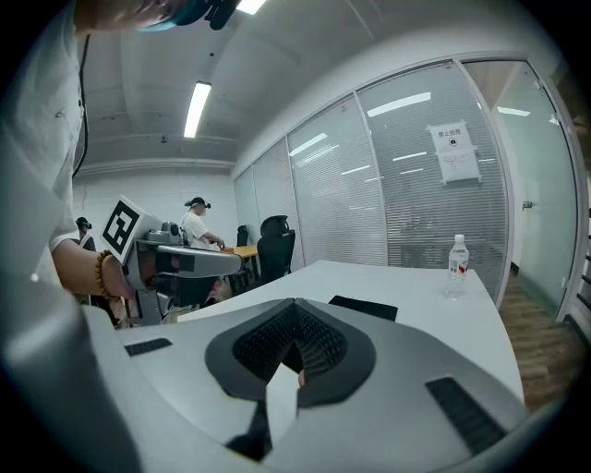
Input: Which is the more faraway one, the spot at pixel (394, 235) or the bag located at (363, 308)? Return JSON.
Output: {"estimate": "spot at pixel (394, 235)"}
Input: Which is the more faraway one, the spot at pixel (285, 333) or the spot at pixel (216, 136)? Return JSON.
Output: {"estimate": "spot at pixel (216, 136)"}
Input: Which is the more faraway one, the spot at pixel (211, 253) or the spot at pixel (199, 137)? Return JSON.
Output: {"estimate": "spot at pixel (199, 137)"}
Input: Which is the more faraway one, the spot at pixel (414, 304) or the spot at pixel (258, 195)? Return JSON.
Output: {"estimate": "spot at pixel (258, 195)"}
Input: How far from the bag located at (363, 308) is the spot at pixel (216, 136), in cm? Return JSON.
Output: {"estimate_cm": 383.0}
